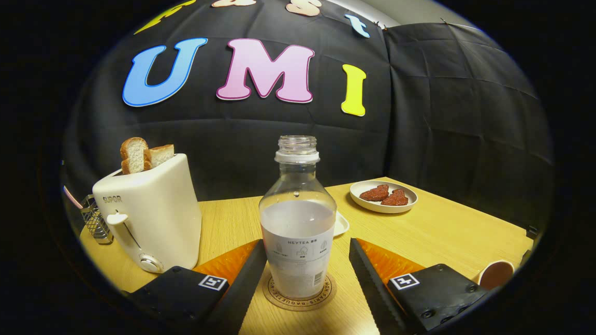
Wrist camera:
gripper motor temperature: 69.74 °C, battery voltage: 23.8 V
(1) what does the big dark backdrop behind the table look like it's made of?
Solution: it looks like it's made of black fabric.
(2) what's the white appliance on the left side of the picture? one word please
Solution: toaster
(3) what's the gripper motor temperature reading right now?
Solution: 69.74 °C
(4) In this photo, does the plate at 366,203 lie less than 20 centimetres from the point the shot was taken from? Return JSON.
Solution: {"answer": false}
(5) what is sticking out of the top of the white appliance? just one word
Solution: bread
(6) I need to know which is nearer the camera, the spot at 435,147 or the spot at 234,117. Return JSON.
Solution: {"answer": "spot at 234,117"}
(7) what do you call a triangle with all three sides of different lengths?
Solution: it's called a scalene triangle.
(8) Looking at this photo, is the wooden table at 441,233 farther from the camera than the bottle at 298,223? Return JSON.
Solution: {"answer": true}
